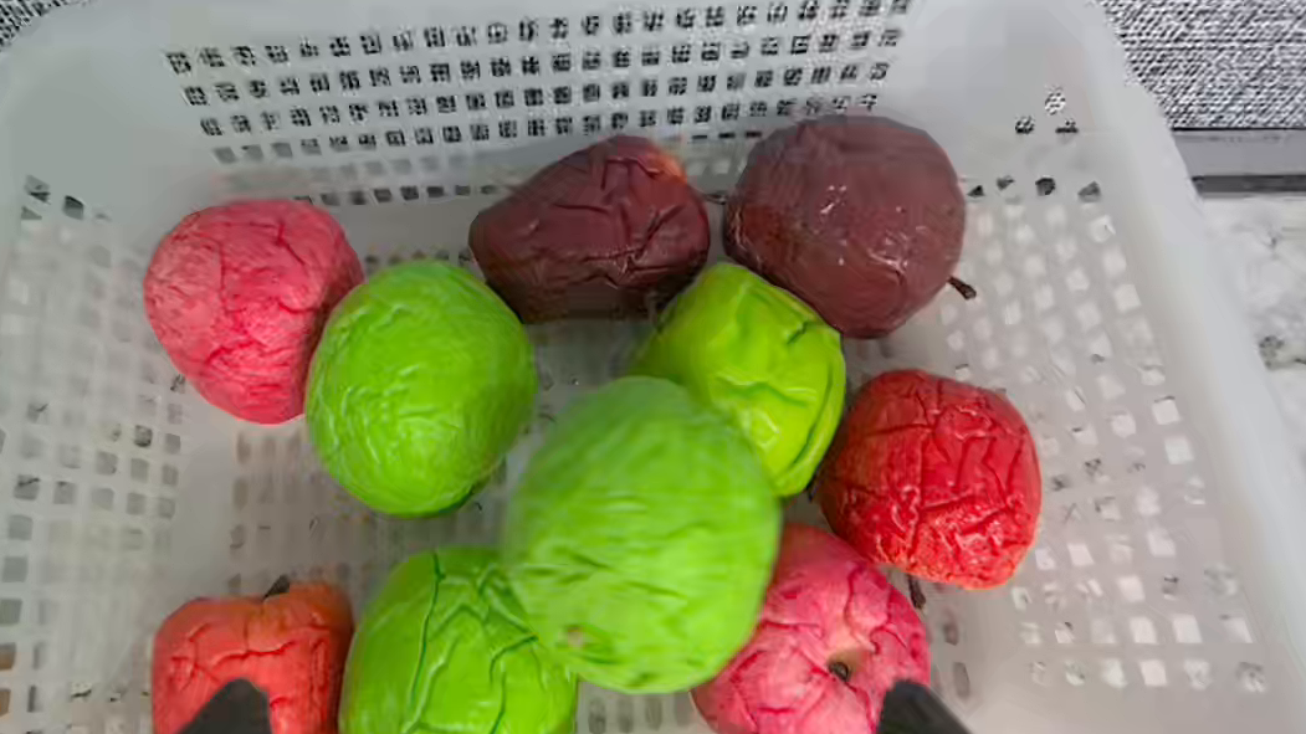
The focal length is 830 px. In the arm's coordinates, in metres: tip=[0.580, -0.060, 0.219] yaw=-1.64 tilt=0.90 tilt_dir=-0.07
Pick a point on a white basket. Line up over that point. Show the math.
White basket: at (1207, 394)
Going straight down, the gripper lands at: (553, 684)
Offset right in the image ≈ 0.170 m
Offset up in the image ≈ 0.065 m
Image right, in the arm's axes = (cos(yaw), sin(yaw)) = (cos(-1.64), sin(-1.64)) = (-0.069, -0.998)
Image up, in the arm's axes = (-sin(yaw), cos(yaw)) = (0.998, -0.069)
Move = offset right × image right + offset up × image up = 0.170 × (-0.069, -0.998) + 0.065 × (0.998, -0.069) = (0.053, -0.174) m
New position = tip + move = (0.580, -0.060) + (0.053, -0.174) = (0.633, -0.234) m
Distance to move = √(0.053² + (-0.174)²) = 0.182 m
Lined up before the move (within 0.02 m)? 0.182 ≥ 0.02, so no
